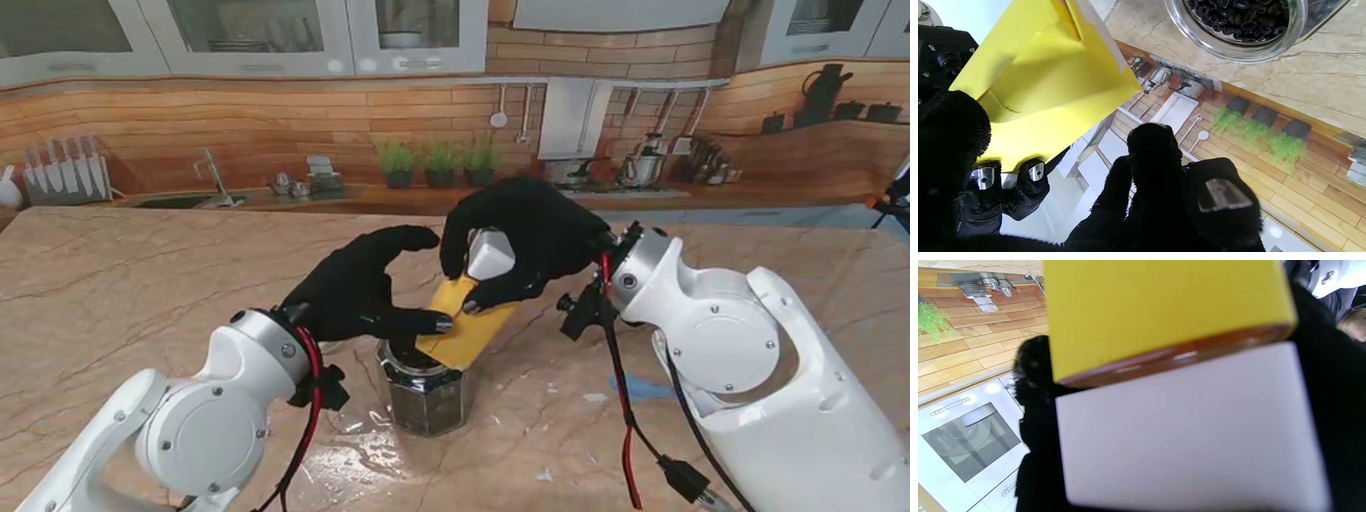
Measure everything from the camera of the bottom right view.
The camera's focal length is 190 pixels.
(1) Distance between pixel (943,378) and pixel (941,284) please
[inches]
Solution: Measured point to point, pixel (943,378) and pixel (941,284) are 9.7 in apart.
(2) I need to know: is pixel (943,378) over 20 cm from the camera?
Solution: yes
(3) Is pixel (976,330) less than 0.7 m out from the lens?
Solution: yes
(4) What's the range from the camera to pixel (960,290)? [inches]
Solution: From where the picture was taken, pixel (960,290) is about 19.1 in away.
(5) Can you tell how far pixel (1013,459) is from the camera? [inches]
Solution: Pixel (1013,459) lies at roughly 17.6 in from the camera.
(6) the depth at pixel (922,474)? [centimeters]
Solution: The camera sees pixel (922,474) at a depth of 33.3 cm.
